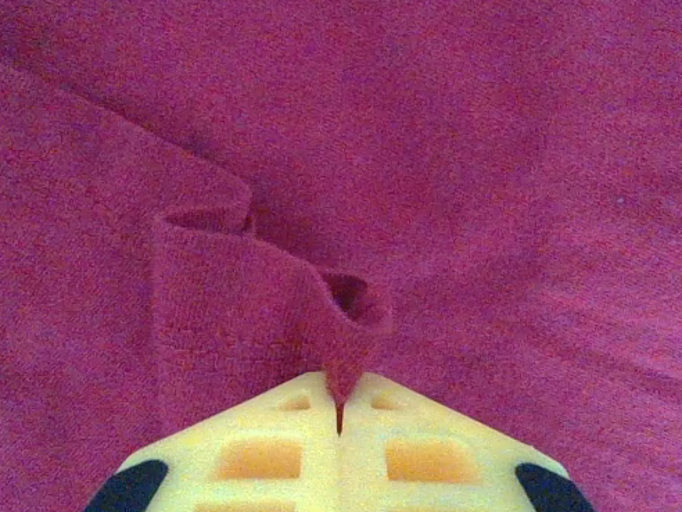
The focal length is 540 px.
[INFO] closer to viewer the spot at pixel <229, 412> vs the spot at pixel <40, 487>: the spot at pixel <229, 412>
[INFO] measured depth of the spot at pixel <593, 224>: 116 mm
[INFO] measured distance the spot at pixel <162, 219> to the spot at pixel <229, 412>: 44 mm
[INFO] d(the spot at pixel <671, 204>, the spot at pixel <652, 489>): 70 mm
